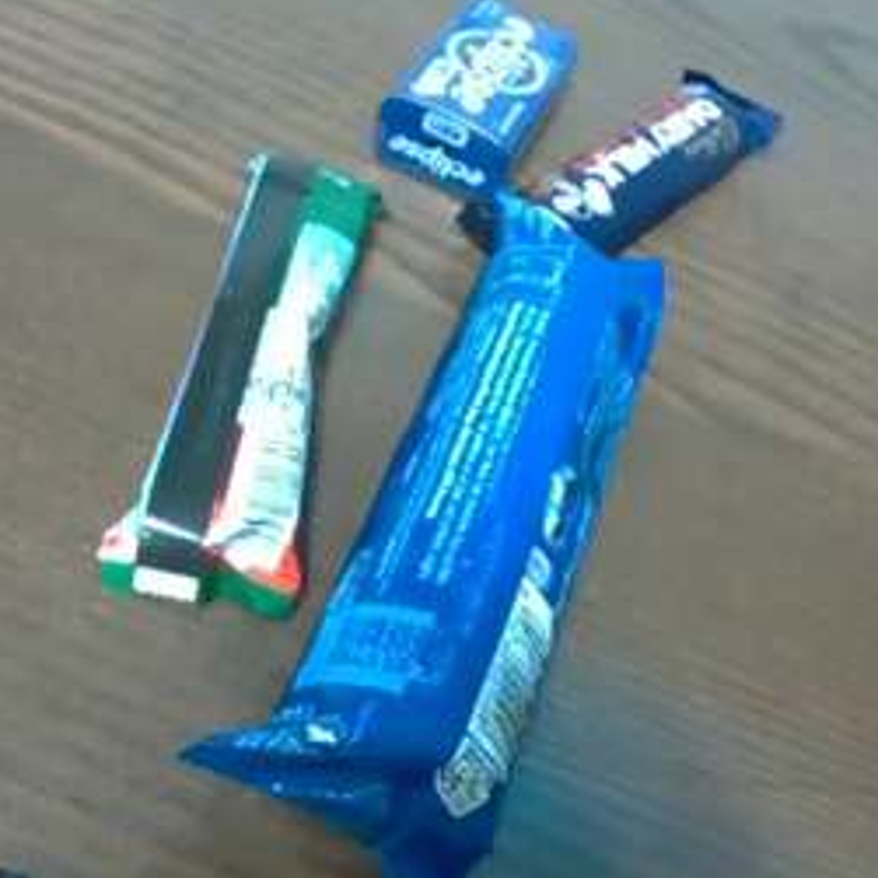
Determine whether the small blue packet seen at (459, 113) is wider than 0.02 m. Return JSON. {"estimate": true}
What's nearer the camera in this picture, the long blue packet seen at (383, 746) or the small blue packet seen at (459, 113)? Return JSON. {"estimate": "long blue packet"}
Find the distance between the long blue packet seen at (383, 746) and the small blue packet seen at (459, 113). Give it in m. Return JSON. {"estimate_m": 0.207}
